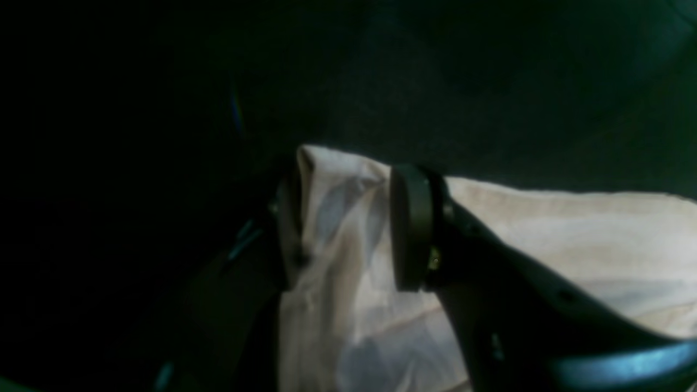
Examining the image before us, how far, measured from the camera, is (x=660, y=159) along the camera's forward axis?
18.5 cm

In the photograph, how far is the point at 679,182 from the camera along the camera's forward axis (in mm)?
192

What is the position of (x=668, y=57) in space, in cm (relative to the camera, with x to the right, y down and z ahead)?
(20.2, -9.1, 18.5)

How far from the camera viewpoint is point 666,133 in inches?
7.33

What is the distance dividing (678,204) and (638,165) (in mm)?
44

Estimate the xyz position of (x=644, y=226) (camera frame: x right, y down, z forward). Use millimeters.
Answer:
(181, 17, 181)

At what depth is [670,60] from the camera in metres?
0.19

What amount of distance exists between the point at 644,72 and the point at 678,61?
0.122 ft

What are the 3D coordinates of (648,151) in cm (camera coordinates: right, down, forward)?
(18.4, -3.0, 18.2)

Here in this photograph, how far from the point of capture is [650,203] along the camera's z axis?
0.18 meters

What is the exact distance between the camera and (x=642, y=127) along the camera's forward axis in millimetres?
180

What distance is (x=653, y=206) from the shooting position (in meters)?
0.18

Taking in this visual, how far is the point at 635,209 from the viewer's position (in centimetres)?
18.1

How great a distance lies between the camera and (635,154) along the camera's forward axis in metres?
0.18

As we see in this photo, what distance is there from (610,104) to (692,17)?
0.10 meters

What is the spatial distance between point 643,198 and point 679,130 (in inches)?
2.21
